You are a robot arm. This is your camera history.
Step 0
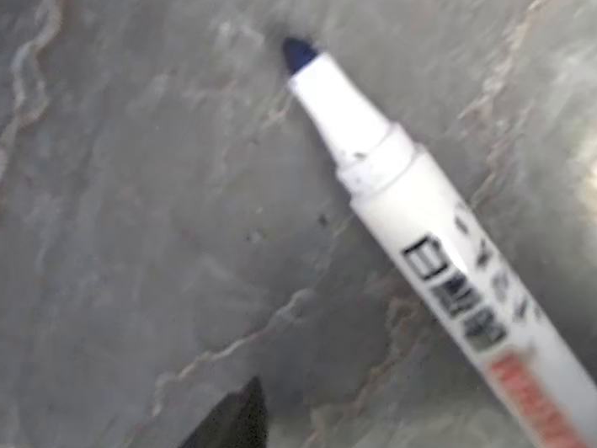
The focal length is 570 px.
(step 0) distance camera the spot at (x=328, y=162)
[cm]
9.4 centimeters
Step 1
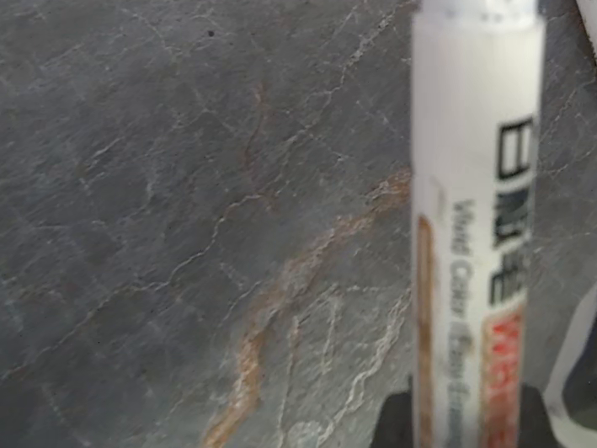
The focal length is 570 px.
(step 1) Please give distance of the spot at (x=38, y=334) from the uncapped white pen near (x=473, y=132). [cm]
18.1 centimeters
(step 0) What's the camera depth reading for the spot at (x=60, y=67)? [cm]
9.6 centimeters
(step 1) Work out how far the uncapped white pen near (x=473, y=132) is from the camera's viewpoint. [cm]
5.3 centimeters
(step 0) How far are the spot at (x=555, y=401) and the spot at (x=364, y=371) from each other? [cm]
3.3 centimeters
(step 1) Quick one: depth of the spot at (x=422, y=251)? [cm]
6.2 centimeters
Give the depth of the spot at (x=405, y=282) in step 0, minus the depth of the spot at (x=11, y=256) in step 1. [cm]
-10.9 centimeters
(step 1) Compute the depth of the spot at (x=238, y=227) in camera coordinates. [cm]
20.8 centimeters
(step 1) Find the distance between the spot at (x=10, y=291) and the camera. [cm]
20.7 centimeters
